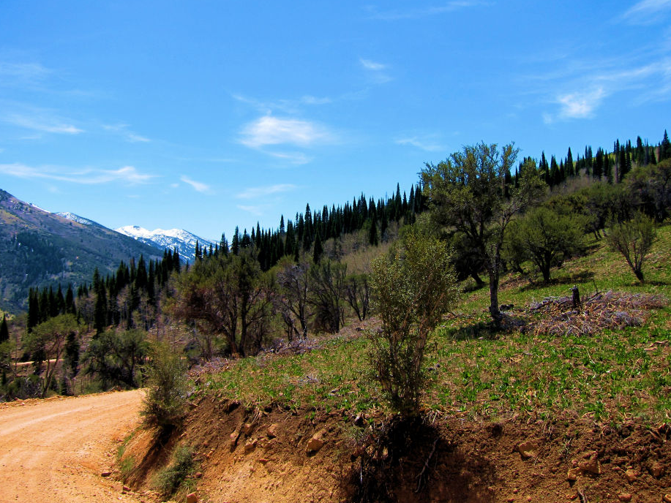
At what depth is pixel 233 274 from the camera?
2905 centimetres

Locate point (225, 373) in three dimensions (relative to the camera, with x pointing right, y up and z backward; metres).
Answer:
(-4.37, -4.86, -15.65)

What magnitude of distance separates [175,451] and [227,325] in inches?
711

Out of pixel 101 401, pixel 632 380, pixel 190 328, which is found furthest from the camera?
pixel 190 328

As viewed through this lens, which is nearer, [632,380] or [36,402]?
[632,380]

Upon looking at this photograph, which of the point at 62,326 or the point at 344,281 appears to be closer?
the point at 344,281

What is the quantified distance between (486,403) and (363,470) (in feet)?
10.2

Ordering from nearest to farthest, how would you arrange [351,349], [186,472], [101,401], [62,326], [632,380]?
[632,380] → [186,472] → [351,349] → [101,401] → [62,326]

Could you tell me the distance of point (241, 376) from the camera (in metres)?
14.6

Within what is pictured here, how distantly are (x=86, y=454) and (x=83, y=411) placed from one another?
215 inches

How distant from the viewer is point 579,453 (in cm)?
703

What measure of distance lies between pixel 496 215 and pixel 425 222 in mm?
3019

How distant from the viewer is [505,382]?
967 cm

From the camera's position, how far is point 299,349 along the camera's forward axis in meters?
18.2

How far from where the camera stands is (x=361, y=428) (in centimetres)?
900

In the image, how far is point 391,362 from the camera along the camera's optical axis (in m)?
8.40

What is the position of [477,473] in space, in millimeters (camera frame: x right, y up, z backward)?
(2712, -4245, -7465)

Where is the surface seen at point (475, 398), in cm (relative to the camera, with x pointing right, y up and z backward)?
(330, -346, -915)

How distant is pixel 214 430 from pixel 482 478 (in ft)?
25.2

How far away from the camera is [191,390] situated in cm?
1402

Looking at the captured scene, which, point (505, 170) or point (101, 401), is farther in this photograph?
point (101, 401)

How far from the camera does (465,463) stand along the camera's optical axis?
7.66 m

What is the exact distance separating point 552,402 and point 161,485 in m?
9.89
